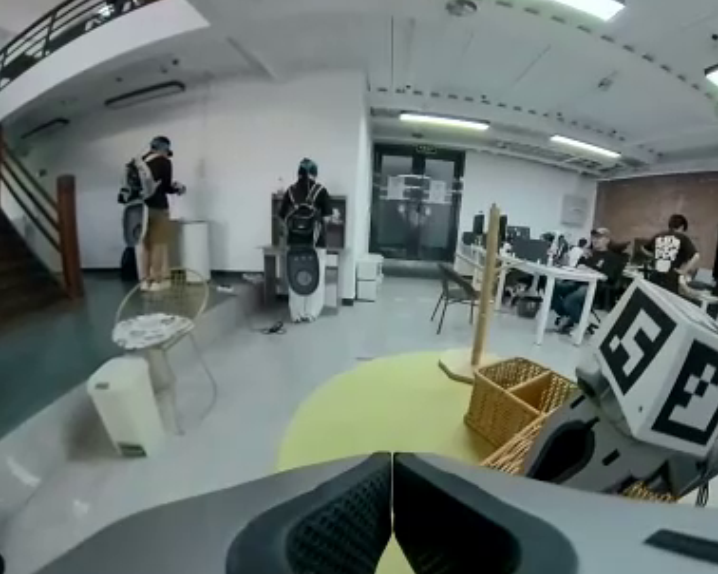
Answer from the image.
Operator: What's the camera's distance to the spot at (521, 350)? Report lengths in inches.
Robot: 93.4
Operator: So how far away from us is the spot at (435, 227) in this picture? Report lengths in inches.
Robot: 201.9
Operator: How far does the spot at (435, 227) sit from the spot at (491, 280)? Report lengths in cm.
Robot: 485.0
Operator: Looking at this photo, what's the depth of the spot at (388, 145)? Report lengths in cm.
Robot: 491.7
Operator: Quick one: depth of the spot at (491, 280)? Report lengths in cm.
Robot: 54.3
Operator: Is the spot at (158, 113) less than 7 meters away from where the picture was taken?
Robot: Yes.
